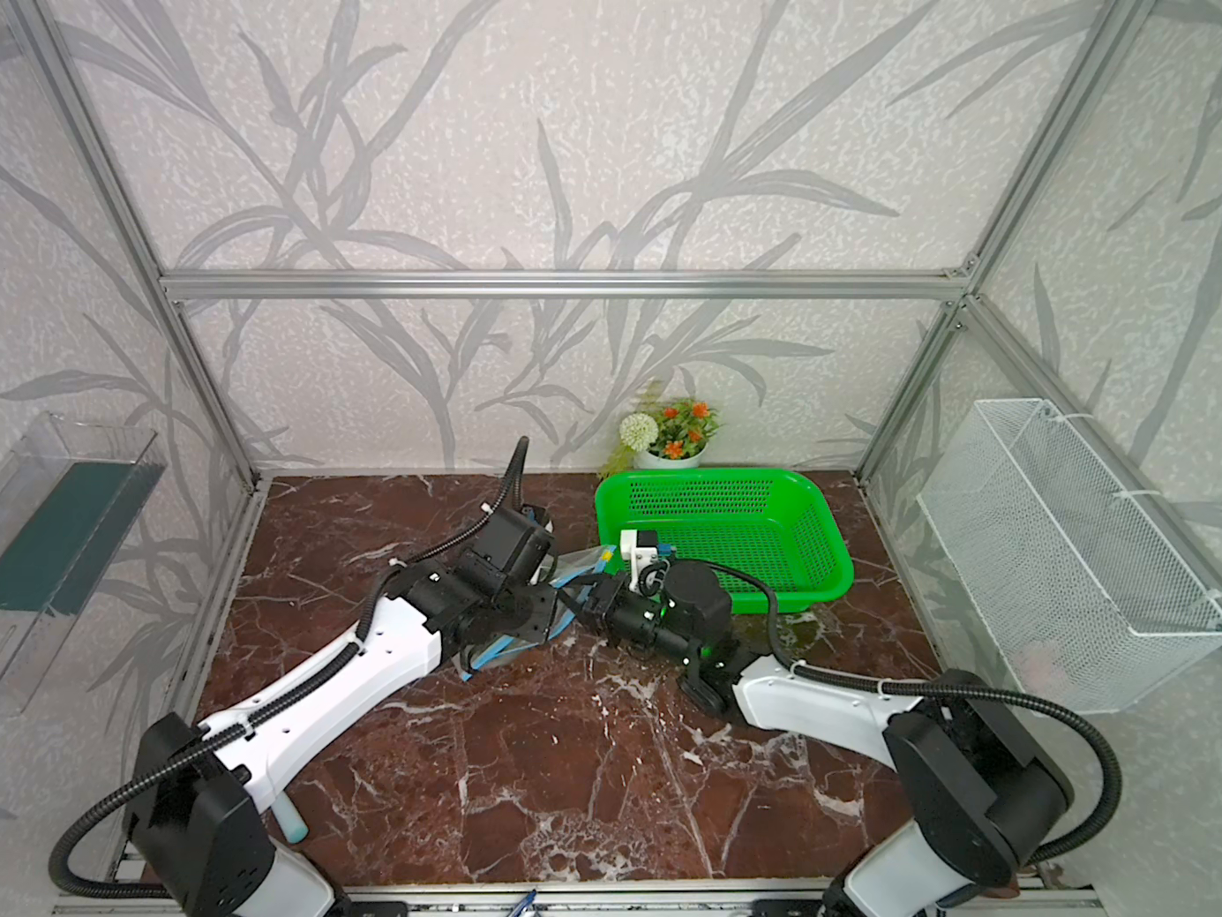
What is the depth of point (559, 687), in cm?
95.6
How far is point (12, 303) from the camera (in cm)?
72.0
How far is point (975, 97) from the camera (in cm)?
79.8
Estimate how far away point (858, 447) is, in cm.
122.5
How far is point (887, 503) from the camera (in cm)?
123.3
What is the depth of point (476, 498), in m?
1.196
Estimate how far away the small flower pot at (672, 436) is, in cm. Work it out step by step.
Endpoints: (662, 404), (682, 469)
True span: about 11.8 cm
Span in pixels = sqrt((682 - 662)^2 + (469 - 404)^2) = 68 px
Focal length: about 650 px
Distance = focal length * true span / span in pixels = 650 * 11.8 / 68 = 112.8 cm
